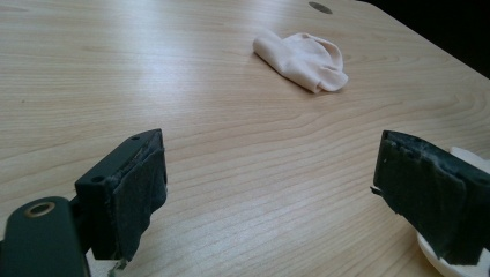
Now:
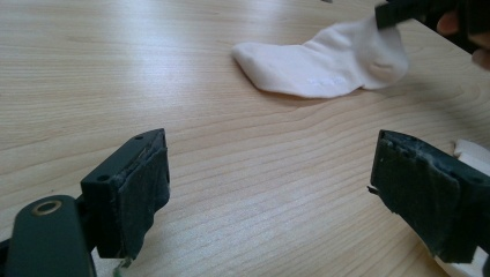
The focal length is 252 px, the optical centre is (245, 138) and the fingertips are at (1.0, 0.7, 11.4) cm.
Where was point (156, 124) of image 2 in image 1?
[167, 129]
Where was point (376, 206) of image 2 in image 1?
[373, 208]
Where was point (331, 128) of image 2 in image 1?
[331, 135]
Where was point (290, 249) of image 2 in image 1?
[292, 248]
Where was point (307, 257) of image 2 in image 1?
[308, 256]
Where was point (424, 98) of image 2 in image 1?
[421, 107]
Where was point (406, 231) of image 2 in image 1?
[401, 232]
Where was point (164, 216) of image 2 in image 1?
[175, 215]
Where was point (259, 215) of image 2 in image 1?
[263, 215]
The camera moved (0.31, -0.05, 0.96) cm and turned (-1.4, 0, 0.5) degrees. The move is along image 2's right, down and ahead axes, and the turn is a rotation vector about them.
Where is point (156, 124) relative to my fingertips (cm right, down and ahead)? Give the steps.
Same point in image 1: (167, 129)
Lens distortion: small
Corrected for the turn = (167, 129) rotated by (1.4, 0, -0.5) degrees = (167, 124)
Shift in x = 167 - 156 = 11 px
Pixels from centre = 167 - 245 = -78 px
Depth = (focal length * move right - pixels from centre * move ahead) / shift = (252 * 0.31 - (-78) * 0.96) / 11 = (78.12 - (-74.88)) / 11 = 153 / 11 = 13.9 cm
Right of the camera = (x - centre x) * depth / focal length = (156 - 245) * 13.9 / 252 = -4.9 cm
Down from the camera = (y - centre y) * depth / focal length = (124 - 138) * 13.9 / 252 = -0.8 cm
Offset = (right, down, depth) - fingertips = (-4.9, -0.8, 13.9) - (1.0, 0.7, 11.4) = (-5.9, -1.5, 2.5) cm
Between the fingers? no
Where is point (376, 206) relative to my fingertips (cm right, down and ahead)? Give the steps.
Same point in image 1: (373, 208)
Lens distortion: small
Corrected for the turn = (373, 208) rotated by (1.4, 0, -0.5) degrees = (373, 200)
Shift in y = 200 - 206 = -6 px, too small to triangulate
Depth by eye: about 15.4 cm
Right of the camera = (x - centre x) * depth / focal length = (376 - 245) * 15.4 / 252 = 8.0 cm
Down from the camera = (y - centre y) * depth / focal length = (206 - 138) * 15.4 / 252 = 4.2 cm
Offset = (right, down, depth) - fingertips = (8.0, 4.2, 15.4) - (1.0, 0.7, 11.4) = (7.0, 3.5, 4.0) cm
Between the fingers? no
